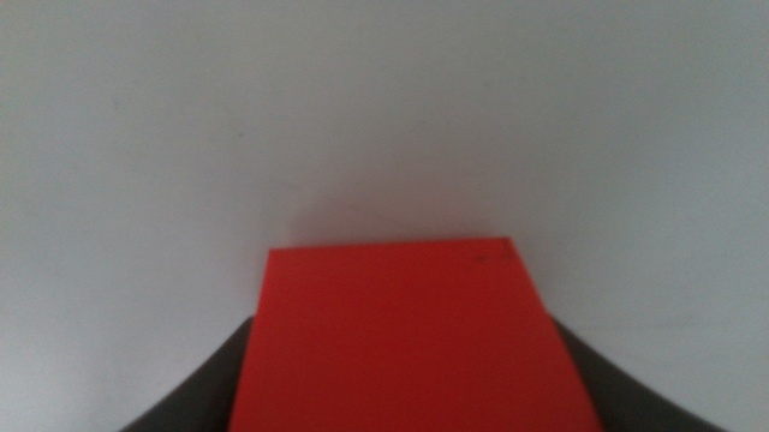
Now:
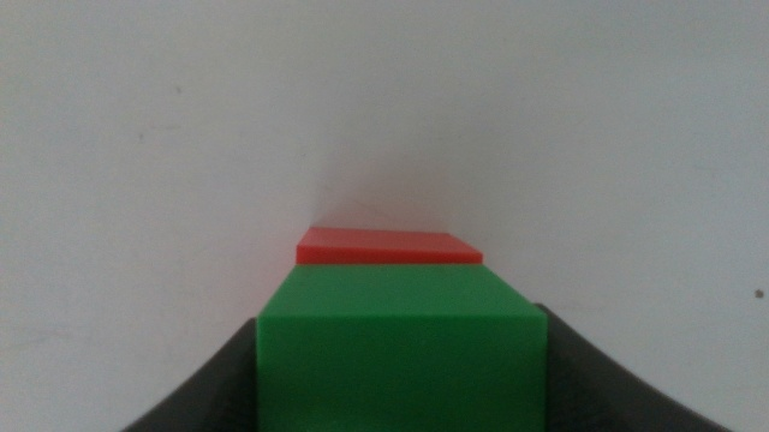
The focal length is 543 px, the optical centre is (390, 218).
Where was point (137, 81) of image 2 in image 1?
out of view
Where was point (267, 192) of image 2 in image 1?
[193, 199]
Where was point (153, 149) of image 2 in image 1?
out of view
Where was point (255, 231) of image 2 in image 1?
[185, 259]
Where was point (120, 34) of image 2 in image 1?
out of view
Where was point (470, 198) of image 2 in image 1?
[539, 182]
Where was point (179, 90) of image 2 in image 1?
out of view
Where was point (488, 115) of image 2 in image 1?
[581, 34]
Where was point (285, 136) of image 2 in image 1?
[207, 101]
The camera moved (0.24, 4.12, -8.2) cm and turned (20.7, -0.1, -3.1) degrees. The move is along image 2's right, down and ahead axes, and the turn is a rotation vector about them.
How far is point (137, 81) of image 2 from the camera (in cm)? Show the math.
Same point in image 1: out of view, so can't triangulate
Depth by eye ≈ 17.9 cm
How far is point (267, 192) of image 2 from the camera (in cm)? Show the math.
Same point in image 1: (193, 199)
Lens distortion: small
With the camera's turn undone = (193, 199) rotated by (-20.7, 0.1, 3.1) degrees = (180, 390)
Shift in y = 390 - 192 = 198 px
Pixels from centre = 390 - 218 = 172 px
Depth = (focal length · move down - pixels from centre · move ahead) / shift = (543 · 4.12 - 172 · (-8.2)) / 198 = (2237.16 - (-1410.4)) / 198 = 3647.56 / 198 = 18.4 cm
